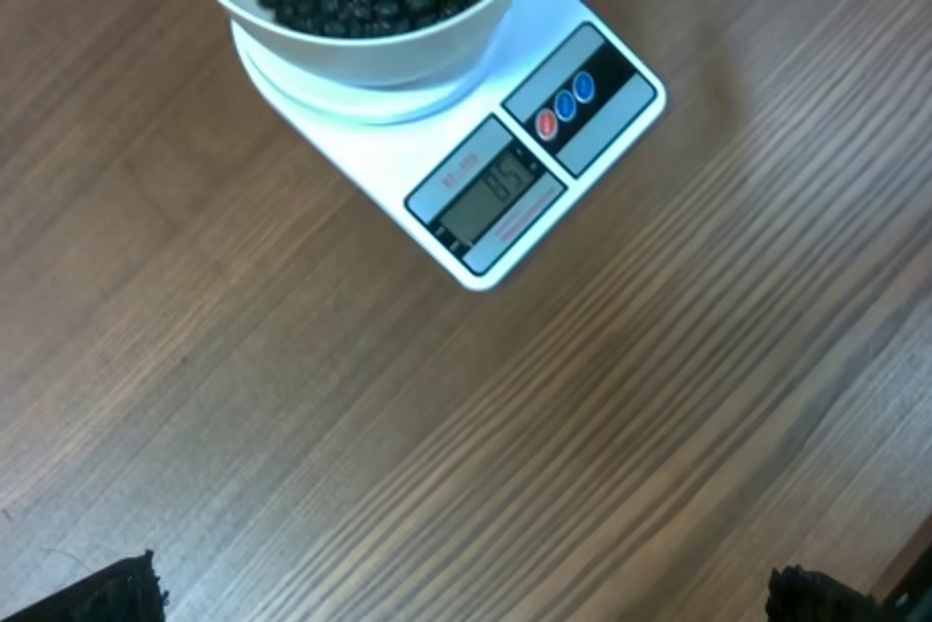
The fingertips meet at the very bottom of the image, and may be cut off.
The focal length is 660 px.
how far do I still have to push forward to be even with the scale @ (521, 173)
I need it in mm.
273 mm
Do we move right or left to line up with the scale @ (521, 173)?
right
